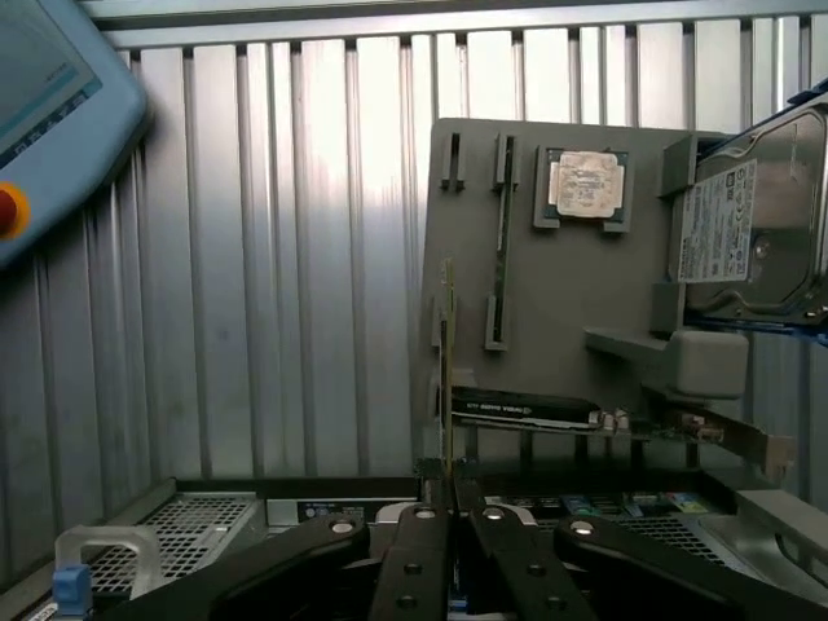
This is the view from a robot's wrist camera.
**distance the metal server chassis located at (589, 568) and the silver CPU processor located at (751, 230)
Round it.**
Close to 0.23 m.

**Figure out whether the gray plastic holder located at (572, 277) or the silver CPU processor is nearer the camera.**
The silver CPU processor, I think.

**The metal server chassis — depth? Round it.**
Estimated at 0.09 m.

